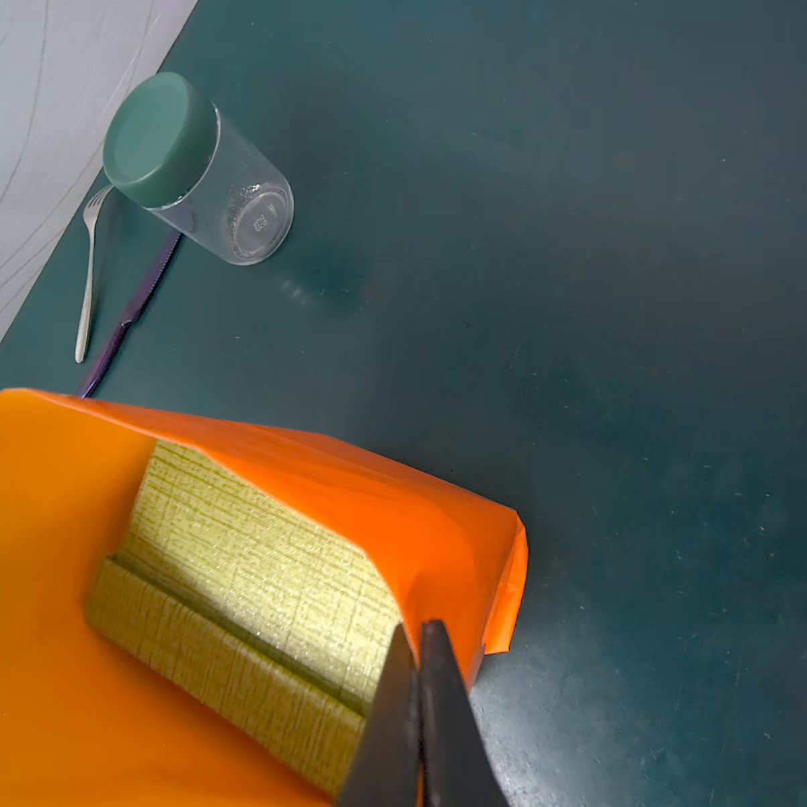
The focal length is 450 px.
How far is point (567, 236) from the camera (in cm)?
29.6
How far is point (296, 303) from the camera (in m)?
0.370
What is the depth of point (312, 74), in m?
0.429
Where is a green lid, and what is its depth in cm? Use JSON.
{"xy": [162, 136], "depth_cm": 29.4}
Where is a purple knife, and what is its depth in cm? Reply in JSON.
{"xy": [139, 300], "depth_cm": 44.7}
